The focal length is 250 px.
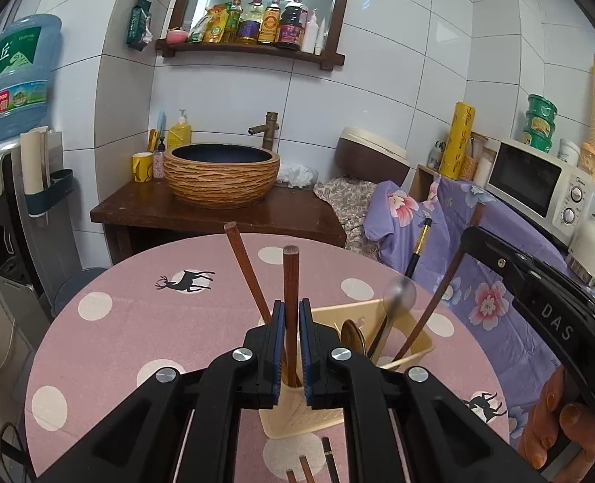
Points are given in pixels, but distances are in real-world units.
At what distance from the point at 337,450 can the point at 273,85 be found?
1111 mm

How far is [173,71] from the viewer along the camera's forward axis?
2.490 feet

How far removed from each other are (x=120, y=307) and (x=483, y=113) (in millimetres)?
1477

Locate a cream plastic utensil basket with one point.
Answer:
(408, 338)

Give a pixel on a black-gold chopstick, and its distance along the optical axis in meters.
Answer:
(419, 247), 0.228 meters

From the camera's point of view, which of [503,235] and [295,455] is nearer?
[295,455]

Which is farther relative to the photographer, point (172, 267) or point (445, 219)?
point (445, 219)

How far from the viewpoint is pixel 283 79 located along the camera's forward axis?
85.9 centimetres

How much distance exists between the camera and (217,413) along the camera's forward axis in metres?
0.048

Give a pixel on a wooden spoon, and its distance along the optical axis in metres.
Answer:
[352, 336], 0.174 metres

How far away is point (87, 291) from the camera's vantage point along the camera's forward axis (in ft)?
1.058

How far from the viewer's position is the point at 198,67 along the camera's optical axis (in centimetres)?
77.6

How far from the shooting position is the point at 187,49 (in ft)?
2.286

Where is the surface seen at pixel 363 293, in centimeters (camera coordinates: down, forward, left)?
(10.5, 48.0, -13.3)

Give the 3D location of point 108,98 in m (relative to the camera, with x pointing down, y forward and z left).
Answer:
(-0.458, 0.513, 0.595)

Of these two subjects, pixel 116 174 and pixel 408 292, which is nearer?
pixel 408 292

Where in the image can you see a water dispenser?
(13, 198)

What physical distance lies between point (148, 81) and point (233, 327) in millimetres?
1021

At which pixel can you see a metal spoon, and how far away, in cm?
(401, 292), 21.5 cm

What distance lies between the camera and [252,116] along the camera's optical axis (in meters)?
0.925

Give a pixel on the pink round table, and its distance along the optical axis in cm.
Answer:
[130,320], 30.8 cm

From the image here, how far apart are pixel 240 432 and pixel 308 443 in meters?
0.079

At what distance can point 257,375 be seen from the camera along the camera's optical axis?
0.228 ft
